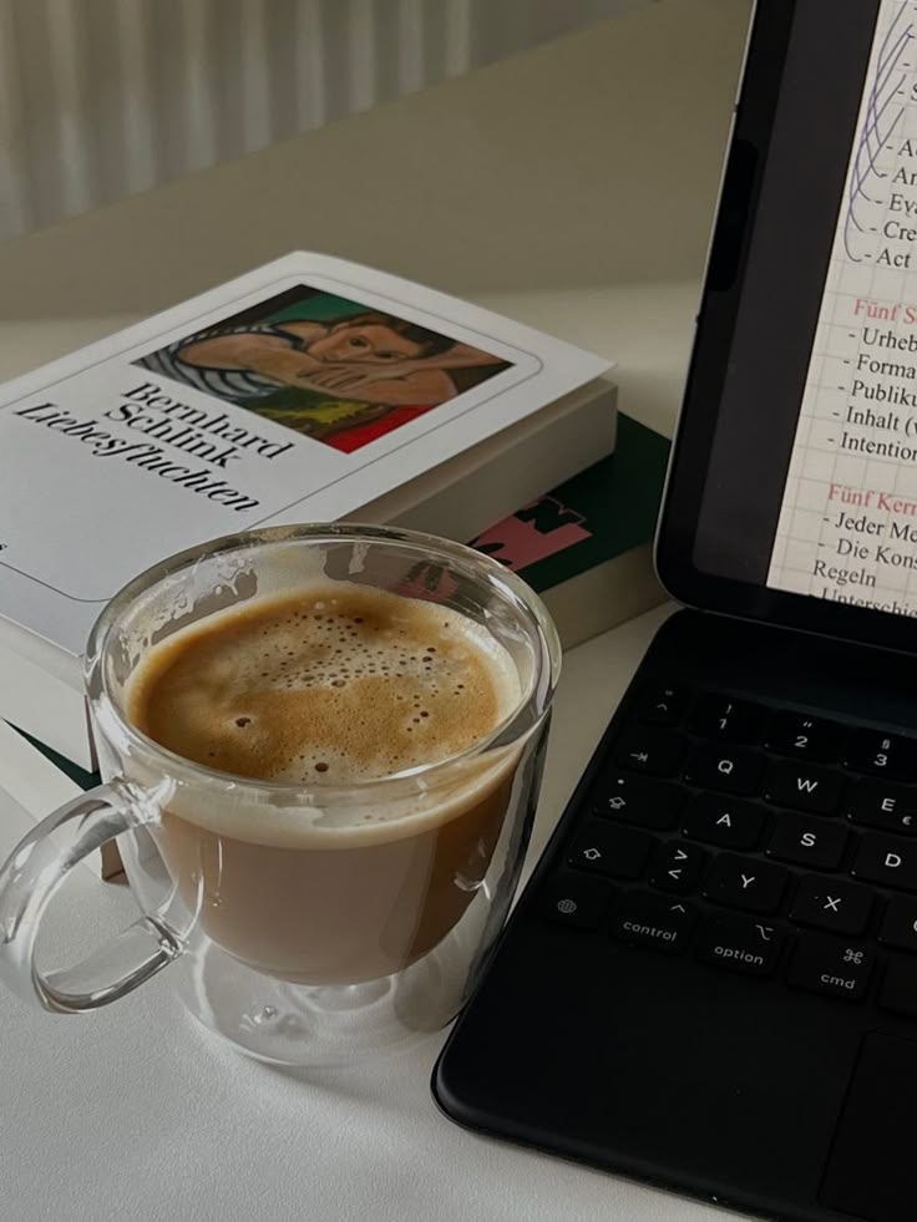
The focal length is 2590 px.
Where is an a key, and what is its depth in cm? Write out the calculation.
Location: (831, 967)
Opposite edges: (790, 961), (871, 973)
Apparent span = √((871 - 790)² + (973 - 961)²) = 82 px
Actual span ≈ 1.8 cm
Depth = focal length × actual span / apparent span = 2590 × 1.8 / 82 = 56.9 cm
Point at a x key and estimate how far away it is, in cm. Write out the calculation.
Location: (831, 904)
Opposite edges: (796, 897), (869, 913)
Apparent span = √((869 - 796)² + (913 - 897)²) = 75 px
Actual span ≈ 1.7 cm
Depth = focal length × actual span / apparent span = 2590 × 1.7 / 75 = 58.7 cm
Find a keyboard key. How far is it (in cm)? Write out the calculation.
Location: (639, 801)
Opposite edges: (597, 794), (680, 809)
Apparent span = √((680 - 597)² + (809 - 794)²) = 84 px
Actual span ≈ 2.0 cm
Depth = focal length × actual span / apparent span = 2590 × 2.0 / 84 = 61.7 cm
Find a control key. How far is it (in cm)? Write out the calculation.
Location: (654, 922)
Opposite edges: (614, 916), (693, 927)
Apparent span = √((693 - 614)² + (927 - 916)²) = 80 px
Actual span ≈ 1.8 cm
Depth = focal length × actual span / apparent span = 2590 × 1.8 / 80 = 58.3 cm
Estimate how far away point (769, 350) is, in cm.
66.2
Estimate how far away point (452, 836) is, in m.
0.56
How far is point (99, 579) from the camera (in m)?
0.64
